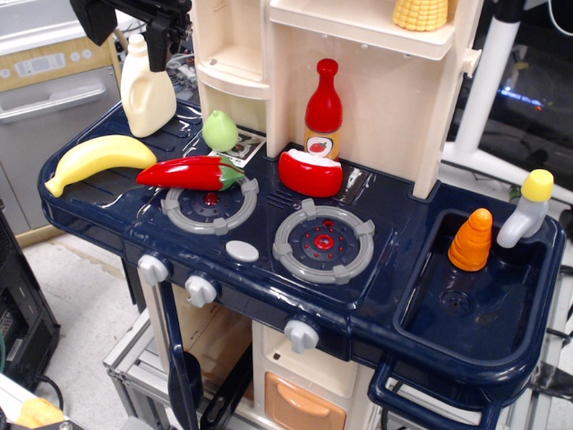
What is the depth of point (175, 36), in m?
0.372
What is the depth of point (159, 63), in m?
0.390
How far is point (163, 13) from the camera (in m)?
0.358
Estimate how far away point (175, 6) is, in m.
0.347
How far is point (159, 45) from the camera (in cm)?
37.1
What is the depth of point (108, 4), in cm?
37.7
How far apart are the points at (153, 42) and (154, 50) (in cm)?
0.8
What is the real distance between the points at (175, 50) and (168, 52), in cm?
0.7
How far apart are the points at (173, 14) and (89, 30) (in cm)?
7.8
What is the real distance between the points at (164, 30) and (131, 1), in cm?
3.4
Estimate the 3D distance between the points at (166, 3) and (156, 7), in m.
0.025
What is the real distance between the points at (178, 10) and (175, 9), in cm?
0.2
